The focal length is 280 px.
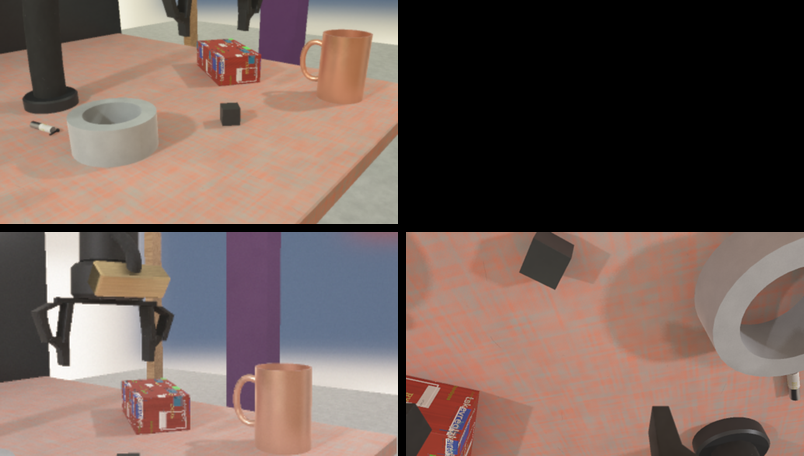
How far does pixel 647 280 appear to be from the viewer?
225mm

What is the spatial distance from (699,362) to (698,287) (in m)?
0.089

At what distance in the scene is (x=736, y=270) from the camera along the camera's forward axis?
0.586 feet

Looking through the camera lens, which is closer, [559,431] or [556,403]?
[556,403]

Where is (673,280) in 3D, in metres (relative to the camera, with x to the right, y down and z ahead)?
(0.055, -0.051, 0.225)

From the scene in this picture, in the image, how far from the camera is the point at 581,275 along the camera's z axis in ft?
0.725

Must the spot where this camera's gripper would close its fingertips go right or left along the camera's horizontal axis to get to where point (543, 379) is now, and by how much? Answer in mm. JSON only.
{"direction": "left", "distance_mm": 34}

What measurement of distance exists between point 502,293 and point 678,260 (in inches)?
5.62

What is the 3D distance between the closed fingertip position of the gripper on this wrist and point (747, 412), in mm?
291

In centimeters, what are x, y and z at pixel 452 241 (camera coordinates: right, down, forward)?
(-11.1, -7.4, 20.3)

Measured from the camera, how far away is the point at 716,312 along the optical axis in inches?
7.44

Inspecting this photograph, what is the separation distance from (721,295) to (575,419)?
22.1cm

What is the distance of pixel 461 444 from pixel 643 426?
7.87 inches

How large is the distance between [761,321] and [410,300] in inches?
11.91

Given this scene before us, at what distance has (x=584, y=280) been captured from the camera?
0.735 feet

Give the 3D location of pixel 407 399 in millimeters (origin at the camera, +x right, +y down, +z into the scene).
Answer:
(-186, 52, 263)

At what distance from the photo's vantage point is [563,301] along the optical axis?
0.772 feet

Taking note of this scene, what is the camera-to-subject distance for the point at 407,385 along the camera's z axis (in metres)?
0.274

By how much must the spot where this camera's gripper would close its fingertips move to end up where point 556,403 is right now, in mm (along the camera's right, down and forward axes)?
(-25, 34, 193)

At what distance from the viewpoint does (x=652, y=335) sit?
25.8 cm

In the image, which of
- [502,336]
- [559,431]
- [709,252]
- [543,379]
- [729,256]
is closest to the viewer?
[729,256]

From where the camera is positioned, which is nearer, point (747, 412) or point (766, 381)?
point (766, 381)

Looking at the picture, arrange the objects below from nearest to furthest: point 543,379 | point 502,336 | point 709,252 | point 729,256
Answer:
point 729,256 → point 709,252 → point 502,336 → point 543,379

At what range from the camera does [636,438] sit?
1.173 ft

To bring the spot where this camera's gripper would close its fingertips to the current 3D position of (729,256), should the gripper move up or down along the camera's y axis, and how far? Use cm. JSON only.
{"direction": "up", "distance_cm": 9.3}

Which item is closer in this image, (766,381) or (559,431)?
(766,381)

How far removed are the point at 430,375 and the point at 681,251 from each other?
0.871ft
